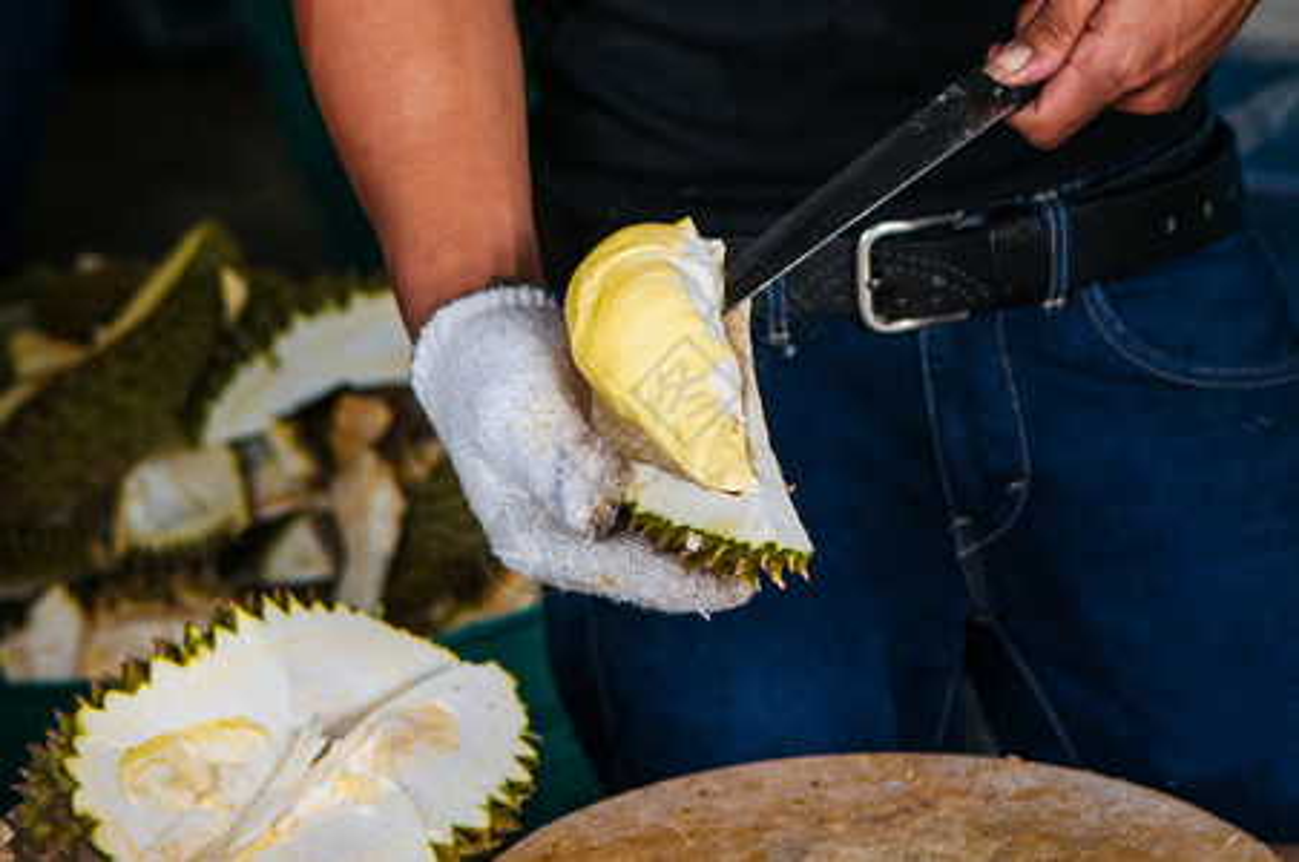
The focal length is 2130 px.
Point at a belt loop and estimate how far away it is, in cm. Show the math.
Location: (1056, 242)
Endpoints: (1053, 193), (1059, 306)
Apparent size = √((1059 − 1053)² + (306 − 193)²) = 113 px
Real size ≈ 4.8 cm
Distance = focal length × real size / apparent size = 2130 × 4.8 / 113 = 90.5 cm
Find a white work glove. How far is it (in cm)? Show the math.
Location: (541, 455)
Endpoints: (441, 308), (662, 610)
Apparent size = √((662 − 441)² + (610 − 308)²) = 374 px
Real size ≈ 14.0 cm
Distance = focal length × real size / apparent size = 2130 × 14.0 / 374 = 79.7 cm
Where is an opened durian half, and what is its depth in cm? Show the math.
Location: (682, 403)
Endpoints: (619, 231), (757, 584)
Apparent size = √((757 − 619)² + (584 − 231)²) = 379 px
Real size ≈ 13.6 cm
Distance = focal length × real size / apparent size = 2130 × 13.6 / 379 = 76.4 cm
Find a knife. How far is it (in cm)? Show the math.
Location: (875, 179)
Endpoints: (725, 288), (1038, 84)
Apparent size = √((1038 − 725)² + (288 − 84)²) = 374 px
Real size ≈ 14.4 cm
Distance = focal length × real size / apparent size = 2130 × 14.4 / 374 = 82.0 cm
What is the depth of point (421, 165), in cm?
87.7
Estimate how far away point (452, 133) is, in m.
0.882
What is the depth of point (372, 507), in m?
1.221
